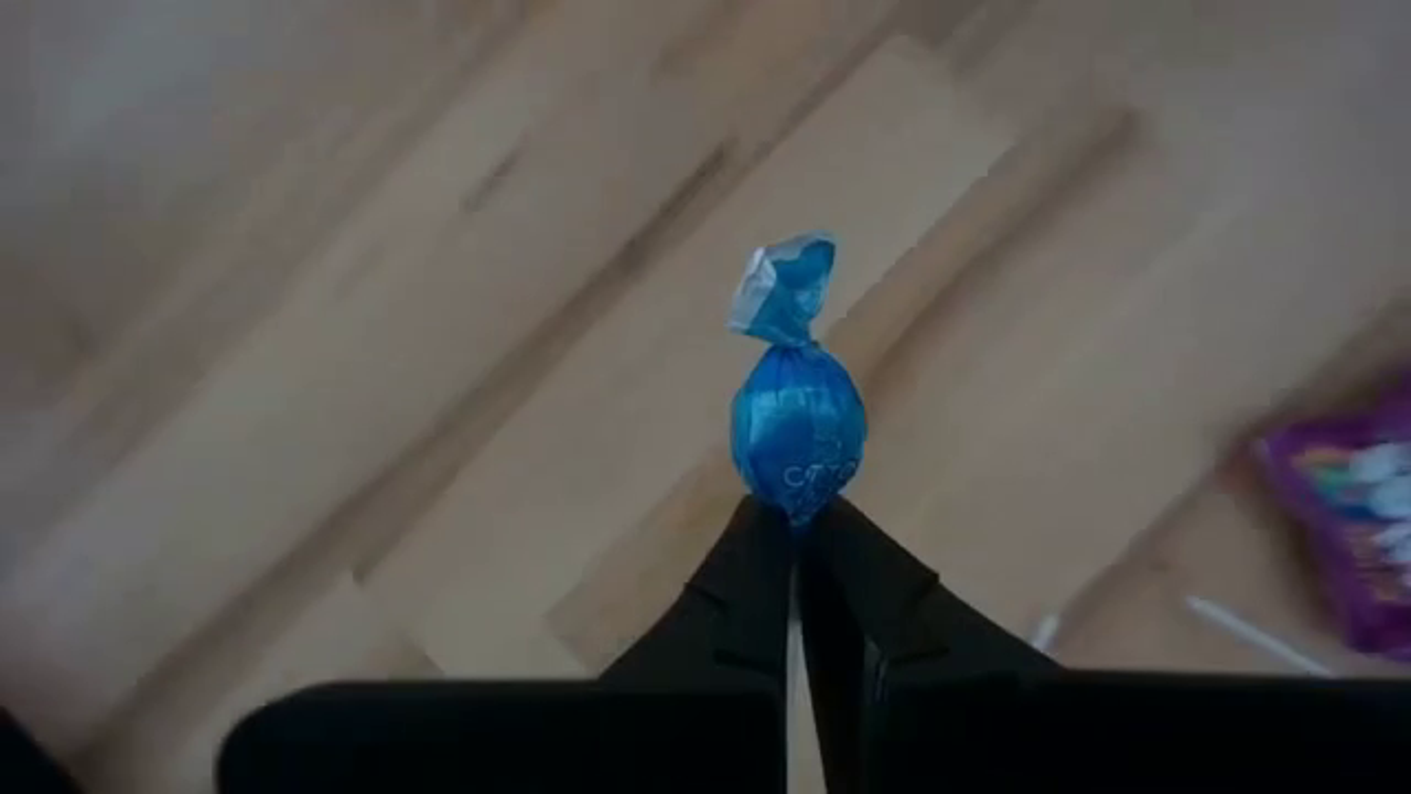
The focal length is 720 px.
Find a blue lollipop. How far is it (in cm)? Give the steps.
Pixel: (794, 426)
Endpoints: (794, 239), (799, 528)
Span in pixels = √((799 − 794)² + (528 − 239)²) = 289 px
Physical span ≈ 3.8 cm
Distance from the camera = focal length × physical span / span in pixels = 720 × 3.8 / 289 = 9.5 cm
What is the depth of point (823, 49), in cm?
18.0
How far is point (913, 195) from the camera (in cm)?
18.0
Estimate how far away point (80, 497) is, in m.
0.193
